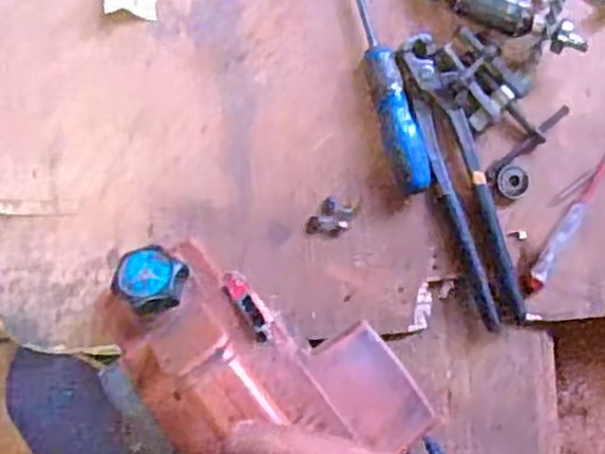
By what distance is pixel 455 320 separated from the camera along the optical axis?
59.4 cm

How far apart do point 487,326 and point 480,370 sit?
3.6cm

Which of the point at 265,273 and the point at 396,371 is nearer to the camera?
the point at 396,371

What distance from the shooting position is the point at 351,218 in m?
0.585

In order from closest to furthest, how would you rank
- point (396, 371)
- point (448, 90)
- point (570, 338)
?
1. point (396, 371)
2. point (448, 90)
3. point (570, 338)

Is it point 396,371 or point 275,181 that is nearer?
point 396,371

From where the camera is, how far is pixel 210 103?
58.9 centimetres

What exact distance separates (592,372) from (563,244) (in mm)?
149

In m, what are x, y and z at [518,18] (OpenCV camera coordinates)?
(0.156, -0.150, 0.559)

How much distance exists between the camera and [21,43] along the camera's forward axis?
579 mm

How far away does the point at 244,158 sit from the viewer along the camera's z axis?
59.2 centimetres

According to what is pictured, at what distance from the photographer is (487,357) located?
23.36 inches

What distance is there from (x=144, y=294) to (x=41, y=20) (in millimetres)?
219

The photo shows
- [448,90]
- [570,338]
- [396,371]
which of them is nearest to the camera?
[396,371]

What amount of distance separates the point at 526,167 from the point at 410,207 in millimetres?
95

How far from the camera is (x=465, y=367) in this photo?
59.2cm

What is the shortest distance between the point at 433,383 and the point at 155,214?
0.777 feet

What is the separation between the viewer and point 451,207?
1.888 ft

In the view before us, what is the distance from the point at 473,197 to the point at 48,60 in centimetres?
30.7

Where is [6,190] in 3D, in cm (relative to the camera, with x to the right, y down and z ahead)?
(-19.2, -2.3, 57.4)

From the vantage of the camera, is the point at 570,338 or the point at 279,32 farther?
the point at 570,338

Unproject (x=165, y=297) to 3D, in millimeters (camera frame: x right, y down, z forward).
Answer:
(-78, 42, 485)

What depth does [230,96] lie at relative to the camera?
59.1cm
